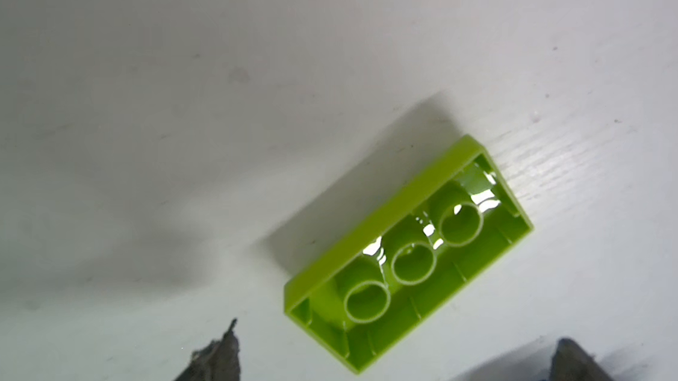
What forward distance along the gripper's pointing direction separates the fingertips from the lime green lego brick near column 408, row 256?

1.0 inches

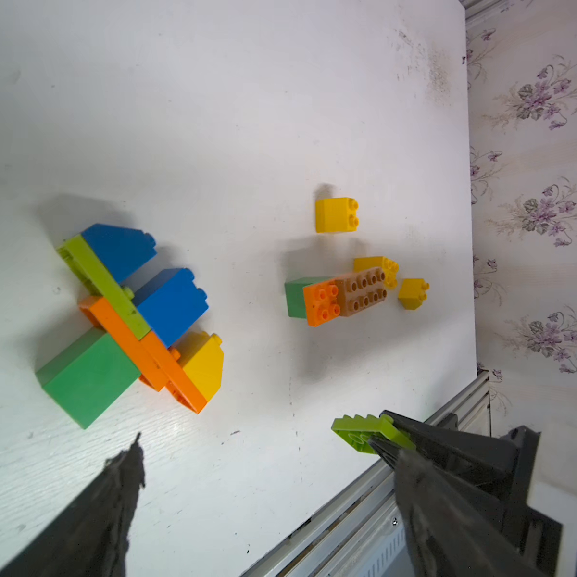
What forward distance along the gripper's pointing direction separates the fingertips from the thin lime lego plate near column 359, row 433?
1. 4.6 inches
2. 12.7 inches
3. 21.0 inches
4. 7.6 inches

1

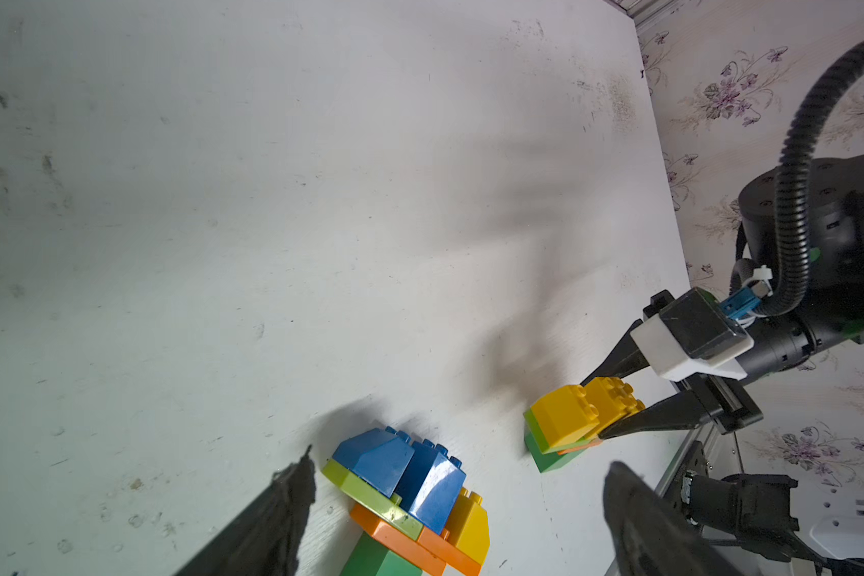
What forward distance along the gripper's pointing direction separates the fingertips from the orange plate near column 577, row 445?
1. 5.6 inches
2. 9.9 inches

1

